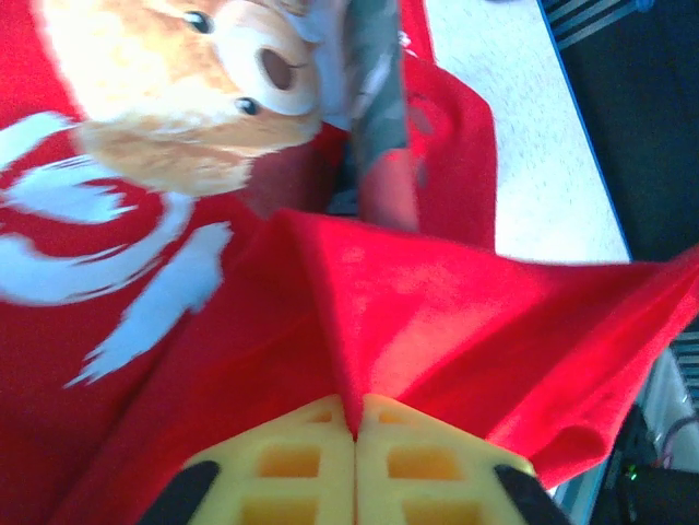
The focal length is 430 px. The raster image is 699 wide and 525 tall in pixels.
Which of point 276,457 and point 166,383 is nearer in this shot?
point 276,457

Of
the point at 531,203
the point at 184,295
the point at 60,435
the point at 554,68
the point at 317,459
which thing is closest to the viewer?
the point at 317,459

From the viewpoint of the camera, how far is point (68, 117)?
0.13 m

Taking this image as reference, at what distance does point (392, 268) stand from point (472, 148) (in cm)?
15.3

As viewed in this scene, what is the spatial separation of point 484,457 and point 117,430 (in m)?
0.08

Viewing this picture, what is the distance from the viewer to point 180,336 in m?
0.11

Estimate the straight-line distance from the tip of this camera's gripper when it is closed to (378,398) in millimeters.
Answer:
10

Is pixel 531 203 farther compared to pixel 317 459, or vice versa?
pixel 531 203

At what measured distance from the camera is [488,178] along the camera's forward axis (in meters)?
0.24

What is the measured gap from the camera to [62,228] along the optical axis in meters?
0.10

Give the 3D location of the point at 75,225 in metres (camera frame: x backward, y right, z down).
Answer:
(-0.107, -0.069, -0.009)

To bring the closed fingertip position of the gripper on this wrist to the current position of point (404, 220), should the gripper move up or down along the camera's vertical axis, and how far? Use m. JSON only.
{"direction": "up", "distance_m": 0.047}

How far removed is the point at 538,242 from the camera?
1.206ft

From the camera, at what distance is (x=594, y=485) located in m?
0.35

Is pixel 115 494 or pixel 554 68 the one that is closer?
pixel 115 494

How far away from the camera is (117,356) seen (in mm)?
103

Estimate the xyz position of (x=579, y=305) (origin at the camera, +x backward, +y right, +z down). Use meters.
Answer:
(-0.128, 0.070, 0.013)

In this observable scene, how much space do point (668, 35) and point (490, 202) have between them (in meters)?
0.43

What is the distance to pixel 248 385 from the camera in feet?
0.37

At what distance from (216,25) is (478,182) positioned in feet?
0.49

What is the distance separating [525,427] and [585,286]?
0.05 metres

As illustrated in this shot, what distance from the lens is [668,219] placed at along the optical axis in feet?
1.77

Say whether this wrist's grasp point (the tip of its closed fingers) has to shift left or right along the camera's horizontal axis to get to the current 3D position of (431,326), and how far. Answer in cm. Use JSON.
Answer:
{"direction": "right", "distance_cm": 2.1}

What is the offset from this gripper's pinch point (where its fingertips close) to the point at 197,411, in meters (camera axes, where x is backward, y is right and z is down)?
(-0.014, -0.040, 0.004)

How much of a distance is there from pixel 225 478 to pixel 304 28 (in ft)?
0.61

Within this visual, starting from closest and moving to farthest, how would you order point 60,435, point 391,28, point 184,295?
point 60,435 → point 184,295 → point 391,28

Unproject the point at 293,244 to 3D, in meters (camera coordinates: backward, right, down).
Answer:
(-0.107, -0.014, -0.004)
